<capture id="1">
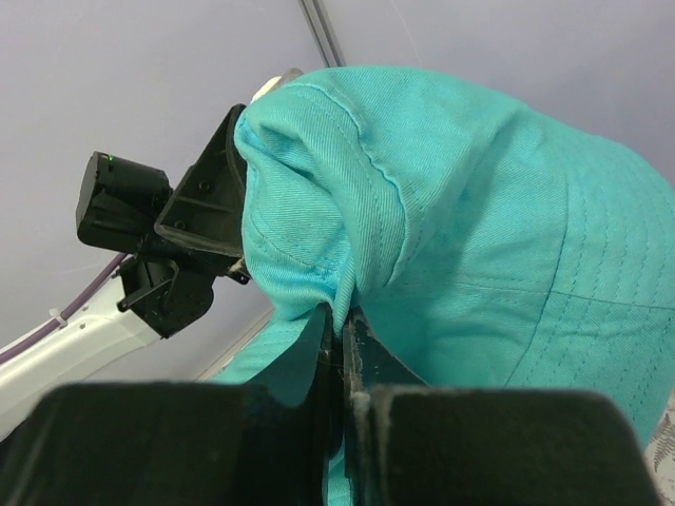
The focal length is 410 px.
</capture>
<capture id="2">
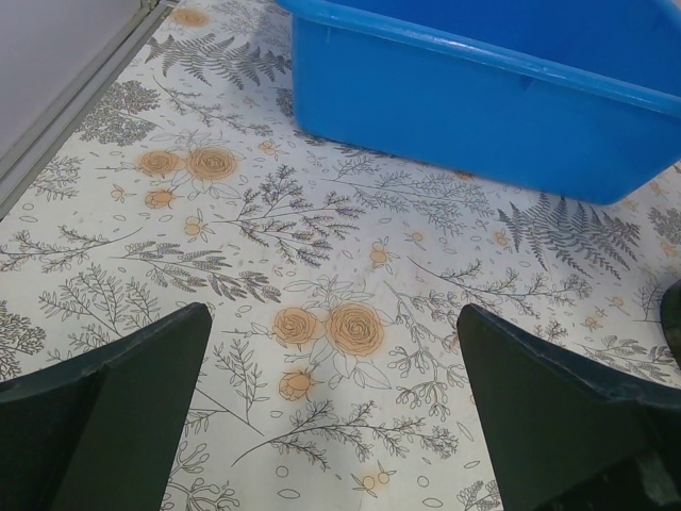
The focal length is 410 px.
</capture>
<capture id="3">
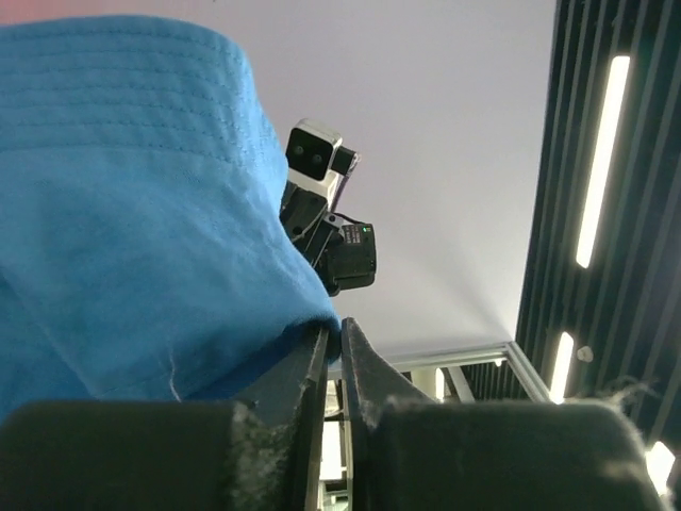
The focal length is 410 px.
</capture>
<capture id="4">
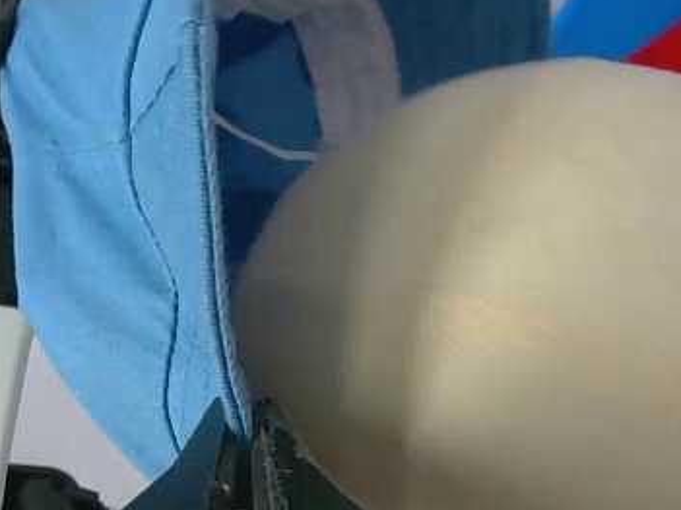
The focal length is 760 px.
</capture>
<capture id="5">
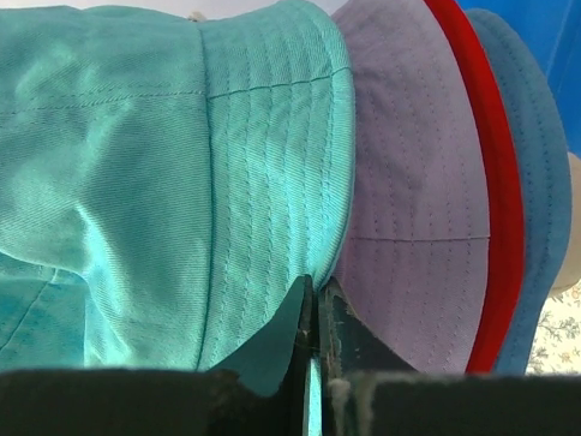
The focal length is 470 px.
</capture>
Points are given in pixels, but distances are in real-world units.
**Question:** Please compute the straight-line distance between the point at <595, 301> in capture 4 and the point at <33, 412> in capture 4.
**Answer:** 30.4 inches

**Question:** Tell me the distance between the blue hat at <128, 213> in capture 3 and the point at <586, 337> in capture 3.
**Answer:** 136.2 inches

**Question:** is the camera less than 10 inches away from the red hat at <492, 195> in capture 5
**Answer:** yes

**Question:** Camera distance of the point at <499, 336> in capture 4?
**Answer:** 5.4 inches

